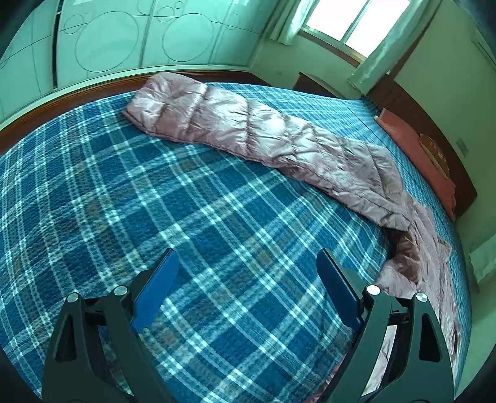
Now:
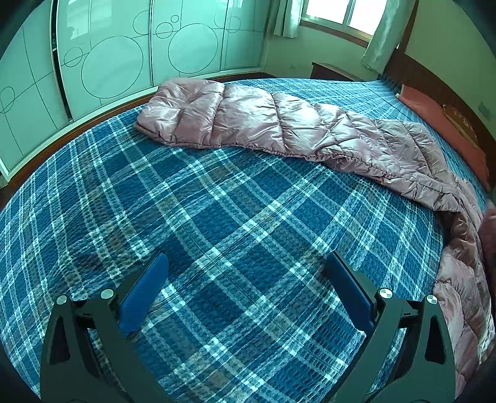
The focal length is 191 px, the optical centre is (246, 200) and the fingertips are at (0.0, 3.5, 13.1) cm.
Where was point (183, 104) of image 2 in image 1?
[167, 99]
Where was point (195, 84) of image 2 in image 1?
[181, 82]
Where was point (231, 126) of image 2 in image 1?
[204, 126]
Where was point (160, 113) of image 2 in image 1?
[147, 105]
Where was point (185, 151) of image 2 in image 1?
[162, 141]
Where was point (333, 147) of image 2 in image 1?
[289, 157]
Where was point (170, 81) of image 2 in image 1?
[160, 74]
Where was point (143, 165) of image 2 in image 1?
[125, 148]
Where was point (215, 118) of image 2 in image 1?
[192, 117]
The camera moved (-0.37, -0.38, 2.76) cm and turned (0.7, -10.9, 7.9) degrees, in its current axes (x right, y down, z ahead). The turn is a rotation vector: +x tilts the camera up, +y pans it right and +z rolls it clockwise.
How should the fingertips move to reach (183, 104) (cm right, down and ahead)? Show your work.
Same point in image 1: (167, 99)
Lens distortion: too large to triangulate
Depth ≈ 16.6 cm
Right of the camera ≈ -6.3 cm
Down from the camera ≈ -9.6 cm
Offset = (right, down, depth) − fingertips = (-6.3, -9.6, 16.6) − (0.0, 3.5, 13.1) = (-6.3, -13.1, 3.5) cm
Between the fingers? no
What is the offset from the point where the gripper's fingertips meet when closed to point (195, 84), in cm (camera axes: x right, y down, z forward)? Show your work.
Same point in image 1: (181, 82)
Lens distortion: too large to triangulate
Depth ≈ 18.1 cm
Right of the camera ≈ -5.8 cm
Down from the camera ≈ -13.0 cm
Offset = (right, down, depth) − fingertips = (-5.8, -13.0, 18.1) − (0.0, 3.5, 13.1) = (-5.8, -16.5, 5.0) cm
Between the fingers? no
